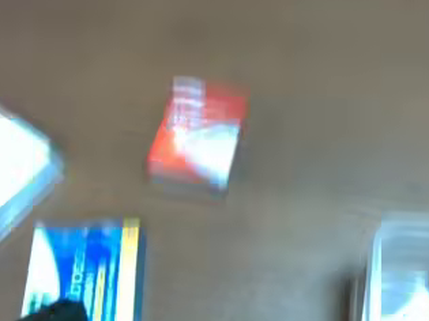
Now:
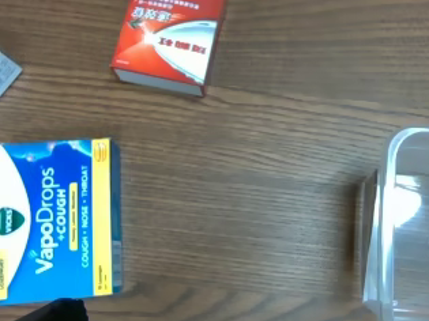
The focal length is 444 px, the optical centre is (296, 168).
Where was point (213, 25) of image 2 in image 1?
[236, 129]
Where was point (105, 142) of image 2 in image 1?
[134, 230]
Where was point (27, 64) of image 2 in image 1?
[72, 164]
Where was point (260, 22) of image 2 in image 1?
[278, 126]
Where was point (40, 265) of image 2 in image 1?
out of view
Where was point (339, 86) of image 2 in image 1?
[350, 182]
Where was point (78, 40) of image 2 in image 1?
[117, 141]
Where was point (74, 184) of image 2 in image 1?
[103, 267]
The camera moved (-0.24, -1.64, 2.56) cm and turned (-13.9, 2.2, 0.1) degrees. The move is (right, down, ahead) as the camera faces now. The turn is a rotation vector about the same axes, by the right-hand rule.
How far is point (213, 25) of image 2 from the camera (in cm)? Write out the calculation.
In image 1: (236, 129)
Lens distortion: small
Without the rotation = (236, 129) rotated by (13.9, -2.2, -0.1) degrees = (215, 15)
Disparity in y = 15 - 25 = -10 px
Pixels from centre = 15 - 168 = -153 px
Depth = (focal length * move down - pixels from centre * move ahead) / disparity = (444 * (-1.64) - (-153) * 2.56) / (-10) = (-728.16 - (-391.68)) / (-10) = -336.48 / (-10) = 33.6 cm
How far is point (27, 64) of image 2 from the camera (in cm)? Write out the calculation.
In image 1: (72, 164)
Lens distortion: small
Without the rotation = (72, 164) rotated by (13.9, -2.2, -0.1) degrees = (42, 53)
Disparity in x = 42 - 27 = 15 px
Pixels from centre = 42 - 296 = -254 px
Depth = (focal length * move right - pixels from centre * move ahead) / disparity = (444 * (-0.24) - (-254) * 2.56) / 15 = (-106.56 - (-650.24)) / 15 = 543.68 / 15 = 36.2 cm
